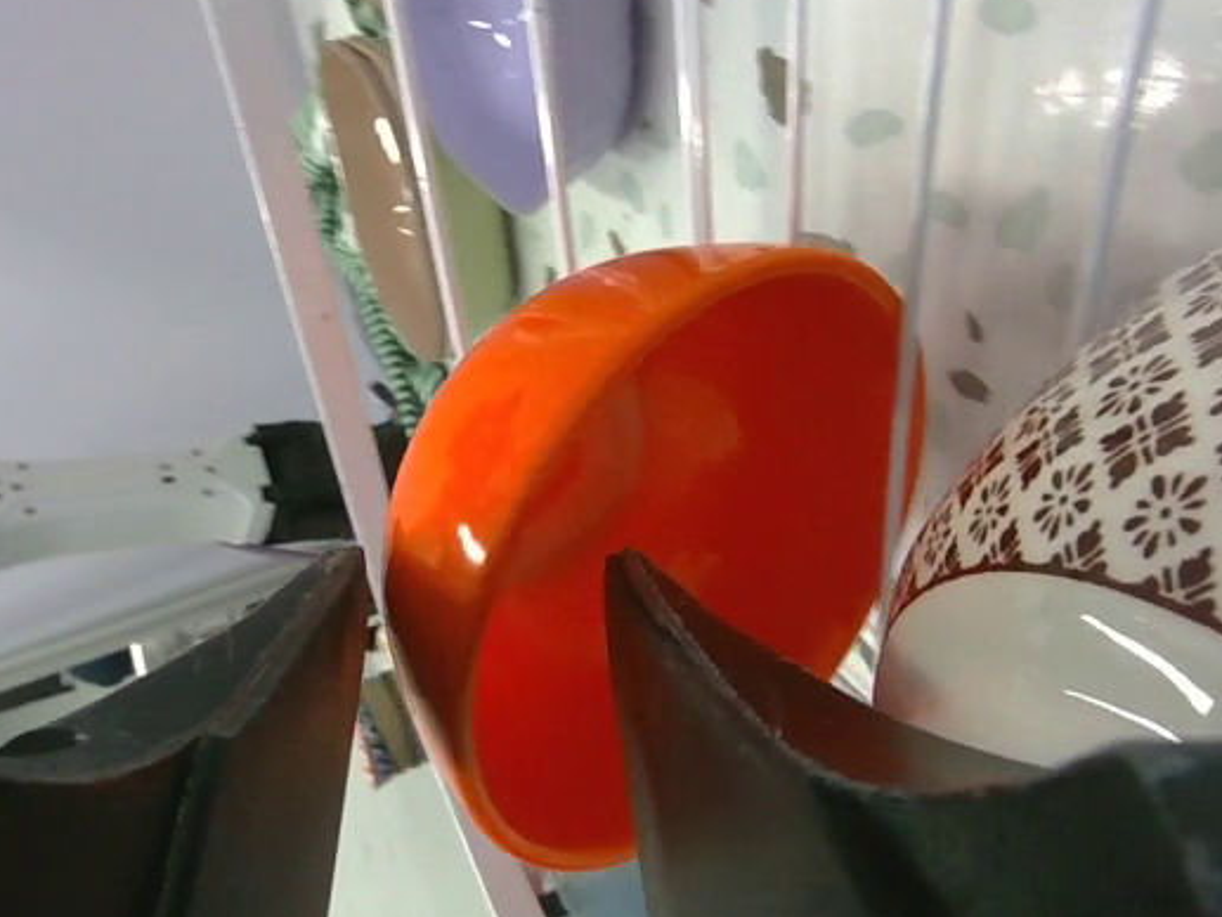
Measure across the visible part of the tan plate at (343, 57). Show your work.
Physical size ≈ 14.9 cm
Opposite edges: (346, 42), (419, 355)
Size in the image = √((419 − 346)² + (355 − 42)²) = 321 px
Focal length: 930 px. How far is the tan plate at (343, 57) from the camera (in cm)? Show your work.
Depth = focal length × physical size ÷ size in the image = 930 × 14.9 ÷ 321 = 43.2 cm
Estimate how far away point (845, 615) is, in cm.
18.1
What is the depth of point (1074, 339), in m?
0.156
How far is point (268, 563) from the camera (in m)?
1.010
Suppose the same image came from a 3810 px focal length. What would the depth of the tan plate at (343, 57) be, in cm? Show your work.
Depth = focal length × physical size ÷ size in the image = 3810 × 14.9 ÷ 321 = 176.9 cm
